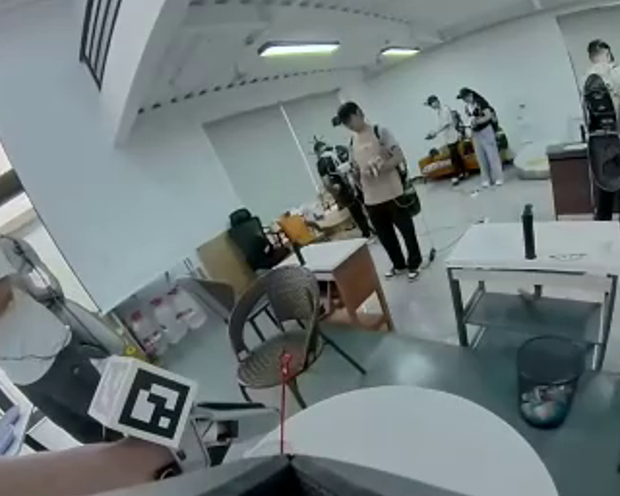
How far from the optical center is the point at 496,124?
4517mm

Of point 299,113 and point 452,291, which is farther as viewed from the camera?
point 299,113

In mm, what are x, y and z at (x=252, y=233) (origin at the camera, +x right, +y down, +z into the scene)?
(-822, -222, 4239)

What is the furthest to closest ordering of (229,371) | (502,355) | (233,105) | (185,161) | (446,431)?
1. (233,105)
2. (185,161)
3. (229,371)
4. (502,355)
5. (446,431)

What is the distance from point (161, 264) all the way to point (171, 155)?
1.522m

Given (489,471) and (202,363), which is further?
(202,363)

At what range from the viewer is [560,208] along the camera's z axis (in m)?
2.482

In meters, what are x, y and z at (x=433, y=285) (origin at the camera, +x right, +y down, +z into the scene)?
(1.122, 0.314, 2.557)

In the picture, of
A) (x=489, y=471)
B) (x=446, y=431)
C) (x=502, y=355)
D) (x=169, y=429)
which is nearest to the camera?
(x=169, y=429)

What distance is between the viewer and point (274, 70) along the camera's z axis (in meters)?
4.643

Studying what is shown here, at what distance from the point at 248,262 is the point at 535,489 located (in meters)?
4.239

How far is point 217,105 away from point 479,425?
5.067 meters

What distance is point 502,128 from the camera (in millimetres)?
4992

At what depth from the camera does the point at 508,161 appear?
513.3 centimetres

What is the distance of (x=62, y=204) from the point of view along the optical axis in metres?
2.934

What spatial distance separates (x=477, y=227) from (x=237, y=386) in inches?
76.60

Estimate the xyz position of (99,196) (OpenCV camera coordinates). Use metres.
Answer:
(-2.578, -0.746, 3.224)

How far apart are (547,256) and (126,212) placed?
407.5 cm

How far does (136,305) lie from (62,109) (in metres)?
2.724

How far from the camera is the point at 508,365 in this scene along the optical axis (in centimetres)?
113.8

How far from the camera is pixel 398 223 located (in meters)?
2.763

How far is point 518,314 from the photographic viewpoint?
3.990ft

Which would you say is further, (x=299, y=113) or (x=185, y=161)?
(x=299, y=113)
